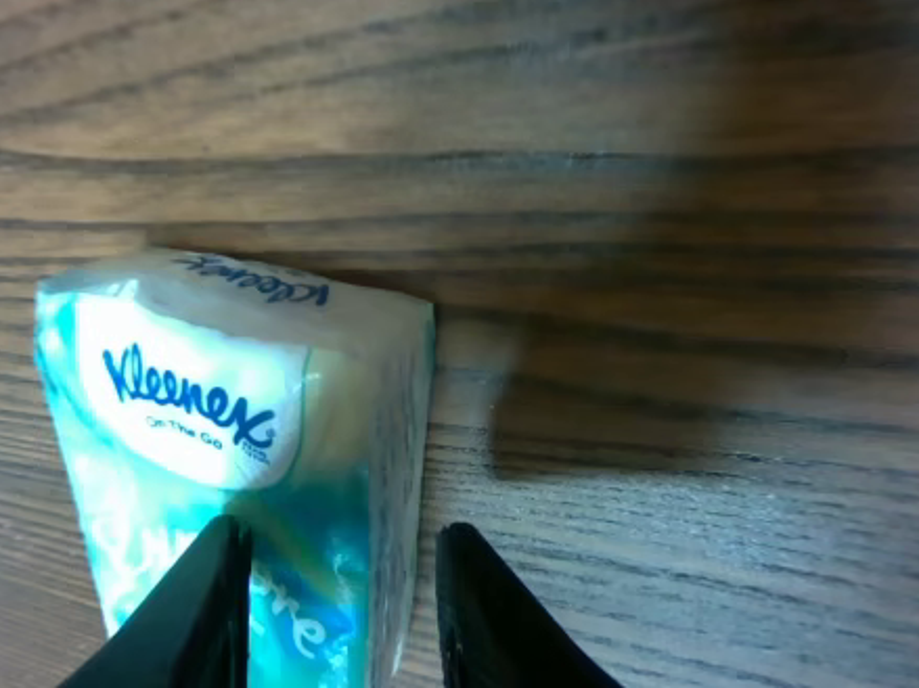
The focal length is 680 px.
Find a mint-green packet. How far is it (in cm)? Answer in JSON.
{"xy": [235, 371], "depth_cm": 8.5}
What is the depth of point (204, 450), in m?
0.090
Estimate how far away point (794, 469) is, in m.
0.086
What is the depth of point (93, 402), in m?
0.099
